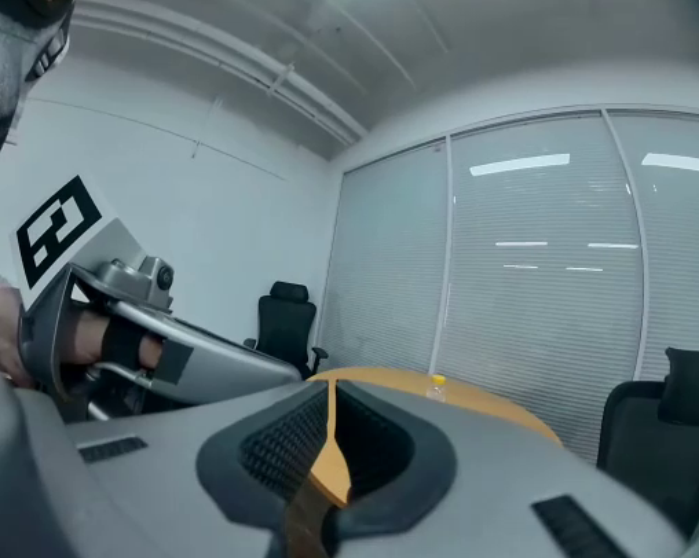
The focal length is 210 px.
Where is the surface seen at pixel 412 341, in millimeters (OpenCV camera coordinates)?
(416, 413, 1332)

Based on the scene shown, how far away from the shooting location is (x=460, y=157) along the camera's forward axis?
4.047ft

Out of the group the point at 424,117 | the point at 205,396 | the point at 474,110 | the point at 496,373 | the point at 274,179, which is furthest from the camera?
the point at 274,179

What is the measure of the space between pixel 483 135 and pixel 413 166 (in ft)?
1.843

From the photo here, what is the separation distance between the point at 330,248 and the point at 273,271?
1.973 feet

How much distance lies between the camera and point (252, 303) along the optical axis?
1738 mm

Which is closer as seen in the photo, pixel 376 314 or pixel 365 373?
pixel 365 373

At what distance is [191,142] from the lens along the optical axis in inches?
50.29

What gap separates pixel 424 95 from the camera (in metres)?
1.457

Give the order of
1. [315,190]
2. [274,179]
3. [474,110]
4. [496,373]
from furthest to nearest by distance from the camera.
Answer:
[315,190] > [274,179] > [474,110] > [496,373]

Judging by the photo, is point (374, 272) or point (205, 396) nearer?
point (205, 396)

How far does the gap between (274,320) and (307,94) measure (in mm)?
2047

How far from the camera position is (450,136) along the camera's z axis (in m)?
1.274

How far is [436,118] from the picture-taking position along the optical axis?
1.367 m

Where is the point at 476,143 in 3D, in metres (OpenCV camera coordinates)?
(0.882, -0.905, 1.156)

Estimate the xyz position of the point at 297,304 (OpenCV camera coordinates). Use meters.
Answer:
(-0.478, 0.240, 1.886)

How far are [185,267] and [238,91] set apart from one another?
1.826 metres

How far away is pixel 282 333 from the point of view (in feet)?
5.829

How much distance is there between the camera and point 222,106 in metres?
1.390

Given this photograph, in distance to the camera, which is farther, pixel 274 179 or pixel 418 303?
pixel 274 179

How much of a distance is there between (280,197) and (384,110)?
140.0cm

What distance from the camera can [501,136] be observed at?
103.7 centimetres

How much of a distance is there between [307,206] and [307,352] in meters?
1.466
